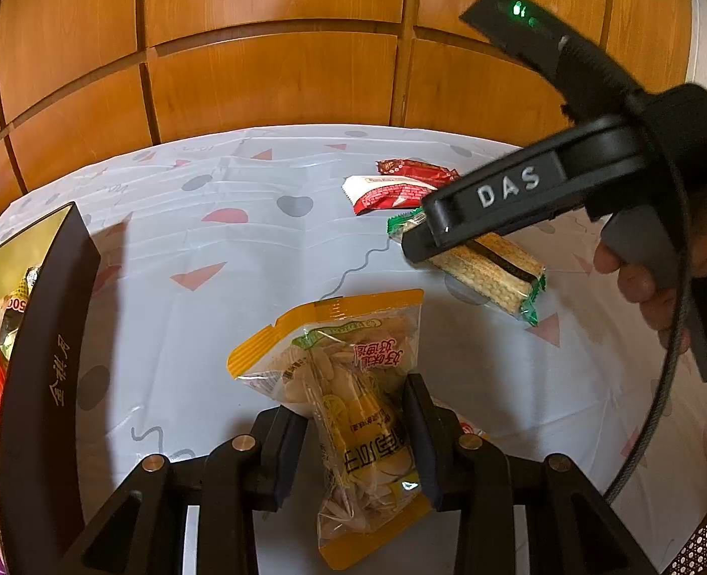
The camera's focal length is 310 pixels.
Q: Order the surface at column 496, row 279 and the surface at column 264, row 448 by distance to the camera: which is closest?
A: The surface at column 264, row 448.
Q: Along the viewing direction, how far away is the yellow packet seen at column 347, row 403? Measure in centimeters.
A: 9.0 cm.
Q: Can you tell how far the surface at column 273, row 420 is from the camera? Measure in centimeters.
A: 8.4 cm.
